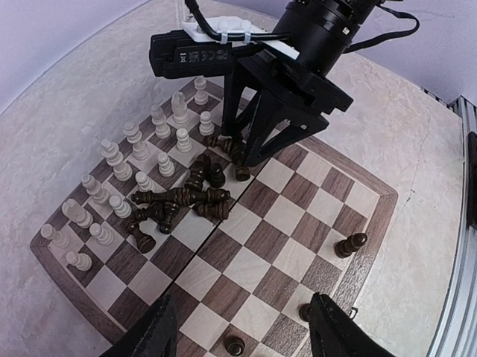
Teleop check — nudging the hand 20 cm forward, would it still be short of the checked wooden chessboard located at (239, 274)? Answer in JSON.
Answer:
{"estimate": false}
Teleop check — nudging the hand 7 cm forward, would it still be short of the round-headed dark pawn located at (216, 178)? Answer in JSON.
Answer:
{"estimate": true}
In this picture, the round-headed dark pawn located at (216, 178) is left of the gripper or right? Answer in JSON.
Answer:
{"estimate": "left"}
